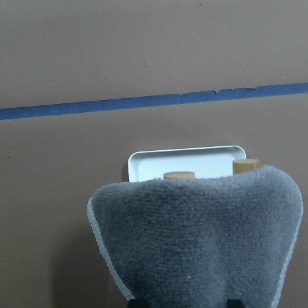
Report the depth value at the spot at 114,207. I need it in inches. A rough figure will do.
Estimated at 6 in.
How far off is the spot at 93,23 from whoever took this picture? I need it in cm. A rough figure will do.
Depth: 27 cm.
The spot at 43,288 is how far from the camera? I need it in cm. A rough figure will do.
28 cm.
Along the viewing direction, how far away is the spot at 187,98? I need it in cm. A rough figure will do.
Around 27 cm.
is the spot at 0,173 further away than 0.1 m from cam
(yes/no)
Yes.
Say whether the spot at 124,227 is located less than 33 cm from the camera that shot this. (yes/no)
Yes.
